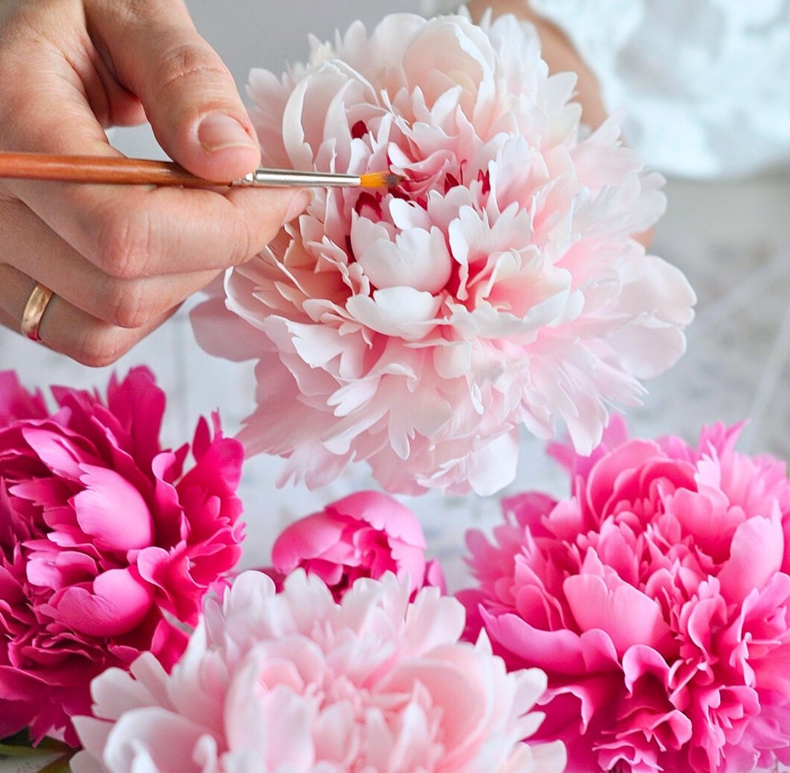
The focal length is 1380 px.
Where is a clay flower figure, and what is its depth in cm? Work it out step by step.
Location: (443, 263)
Edge pixels: (403, 492), (486, 22)
Apparent size = √((486 − 403)² + (492 − 22)²) = 477 px
Physical size ≈ 13.6 cm
Depth = focal length × physical size ÷ apparent size = 1380 × 13.6 ÷ 477 = 39.3 cm
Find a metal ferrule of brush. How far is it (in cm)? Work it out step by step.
Location: (297, 178)
Edge pixels: (234, 181), (359, 180)
Apparent size = √((359 − 234)² + (181 − 180)²) = 125 px
Physical size ≈ 3.5 cm
Depth = focal length × physical size ÷ apparent size = 1380 × 3.5 ÷ 125 = 38.6 cm
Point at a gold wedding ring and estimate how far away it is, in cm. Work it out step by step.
Location: (35, 311)
Edge pixels: (27, 336), (43, 284)
Apparent size = √((43 − 27)² + (336 − 284)²) = 54 px
Physical size ≈ 1.8 cm
Depth = focal length × physical size ÷ apparent size = 1380 × 1.8 ÷ 54 = 46.0 cm
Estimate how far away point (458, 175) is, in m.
0.40
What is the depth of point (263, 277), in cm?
40.4
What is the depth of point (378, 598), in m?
0.33
